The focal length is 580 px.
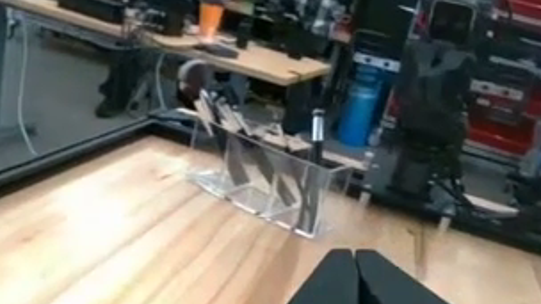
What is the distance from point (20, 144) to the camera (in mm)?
2837

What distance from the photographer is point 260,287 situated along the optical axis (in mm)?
489

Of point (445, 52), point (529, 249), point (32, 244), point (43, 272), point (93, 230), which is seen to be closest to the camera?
point (43, 272)

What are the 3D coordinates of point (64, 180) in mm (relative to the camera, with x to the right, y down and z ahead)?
(-213, 30, 610)

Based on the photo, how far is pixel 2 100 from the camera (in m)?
3.00

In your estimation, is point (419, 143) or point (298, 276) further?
point (419, 143)

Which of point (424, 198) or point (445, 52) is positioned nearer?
point (445, 52)

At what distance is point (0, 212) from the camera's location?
51.3cm

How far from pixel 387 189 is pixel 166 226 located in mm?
316

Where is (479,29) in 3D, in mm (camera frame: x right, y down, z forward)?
(224, -131, 611)

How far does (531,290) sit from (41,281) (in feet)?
1.59

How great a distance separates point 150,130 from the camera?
2.670ft

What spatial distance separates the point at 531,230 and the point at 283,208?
33.4 cm

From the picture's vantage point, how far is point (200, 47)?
2.10 m

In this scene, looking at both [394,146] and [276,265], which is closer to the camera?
[276,265]

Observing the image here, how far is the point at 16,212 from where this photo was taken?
0.52 meters

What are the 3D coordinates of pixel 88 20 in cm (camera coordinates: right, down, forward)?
(-65.0, -47.0, 212.6)

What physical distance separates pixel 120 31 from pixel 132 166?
4.868 ft

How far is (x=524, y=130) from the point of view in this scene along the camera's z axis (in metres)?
3.76

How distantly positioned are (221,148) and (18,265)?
0.26 m

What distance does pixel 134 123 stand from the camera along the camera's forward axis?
79.5cm

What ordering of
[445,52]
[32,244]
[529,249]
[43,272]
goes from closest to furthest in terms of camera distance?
1. [43,272]
2. [32,244]
3. [445,52]
4. [529,249]

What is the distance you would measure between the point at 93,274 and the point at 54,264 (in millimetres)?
32
